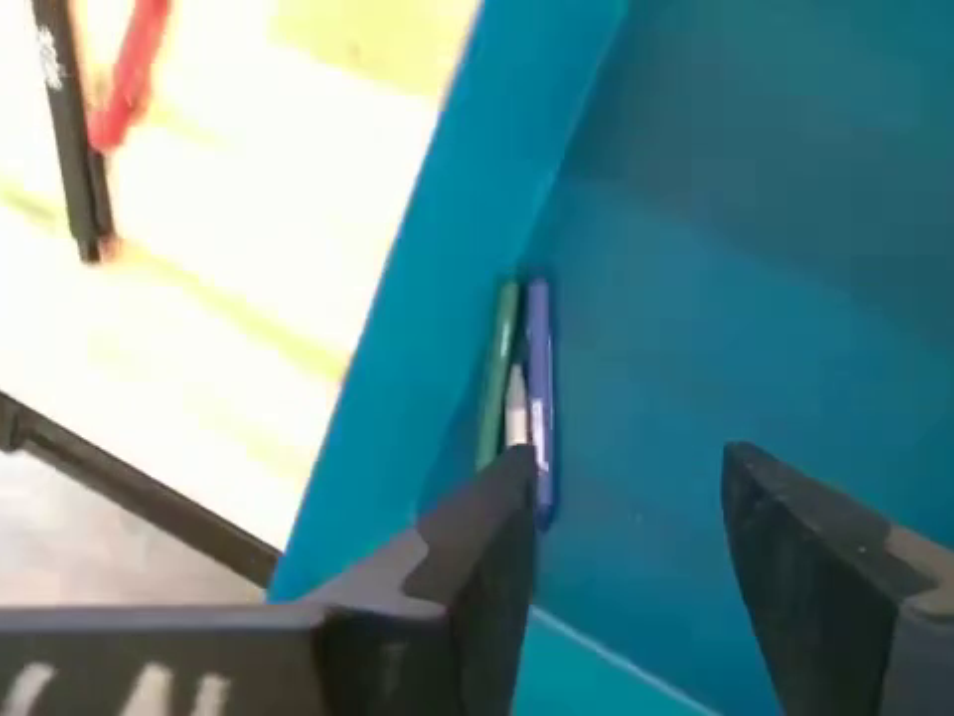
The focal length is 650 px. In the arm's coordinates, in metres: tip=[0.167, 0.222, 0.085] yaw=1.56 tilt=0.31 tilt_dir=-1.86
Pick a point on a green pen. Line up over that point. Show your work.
Green pen: pixel (499, 368)
Going straight down, the gripper lands at: (703, 339)
Offset right in the picture ≈ -0.064 m
Offset up in the picture ≈ -0.013 m
Picture right, in the arm's axes = (cos(yaw), sin(yaw)) = (cos(1.56), sin(1.56)) = (0.011, 1.000)
Picture up, in the arm's axes = (-sin(yaw), cos(yaw)) = (-1.000, 0.011)
Move = offset right * picture right + offset up * picture up = -0.064 * (0.011, 1.000) + (-0.013) * (-1.000, 0.011) = (0.012, -0.064) m
Target = tip + move = (0.167, 0.222) + (0.012, -0.064) = (0.179, 0.158) m
Length of the move = sqrt(0.012^2 + (-0.064)^2) = 0.065 m
Lined up before the move (within 0.02 m)? 0.065 >= 0.02, so no
